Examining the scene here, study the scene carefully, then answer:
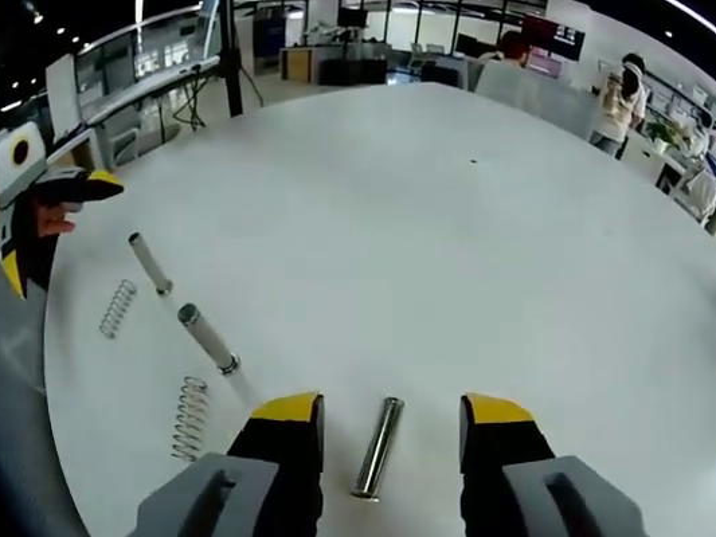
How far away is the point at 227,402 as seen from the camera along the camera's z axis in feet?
0.47

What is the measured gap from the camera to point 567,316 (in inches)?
7.25

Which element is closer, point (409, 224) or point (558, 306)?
point (558, 306)

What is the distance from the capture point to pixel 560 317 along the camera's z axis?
183 mm

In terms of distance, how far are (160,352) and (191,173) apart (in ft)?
0.95

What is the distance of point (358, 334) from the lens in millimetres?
178

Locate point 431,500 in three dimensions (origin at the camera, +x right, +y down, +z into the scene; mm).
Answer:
(35, 118, 106)

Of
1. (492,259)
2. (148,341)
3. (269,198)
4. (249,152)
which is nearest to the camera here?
(148,341)

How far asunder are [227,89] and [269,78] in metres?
5.53

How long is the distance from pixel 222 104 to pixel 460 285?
3.83m

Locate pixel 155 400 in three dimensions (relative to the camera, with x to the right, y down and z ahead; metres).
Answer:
(-0.136, 0.085, 0.137)

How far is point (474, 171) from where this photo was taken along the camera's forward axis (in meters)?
0.35

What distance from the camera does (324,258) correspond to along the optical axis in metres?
0.23

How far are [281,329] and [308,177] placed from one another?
202 mm

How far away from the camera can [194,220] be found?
0.27 meters

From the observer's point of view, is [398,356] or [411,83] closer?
[398,356]

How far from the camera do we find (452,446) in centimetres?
12.7

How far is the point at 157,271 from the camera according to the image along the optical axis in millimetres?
186

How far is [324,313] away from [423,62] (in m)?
5.67

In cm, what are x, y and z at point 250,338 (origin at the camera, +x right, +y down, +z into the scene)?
(-7.1, 4.6, 17.4)

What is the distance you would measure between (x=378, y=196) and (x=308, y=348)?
0.18 m

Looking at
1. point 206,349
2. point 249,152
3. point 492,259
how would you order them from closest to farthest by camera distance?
1. point 206,349
2. point 492,259
3. point 249,152
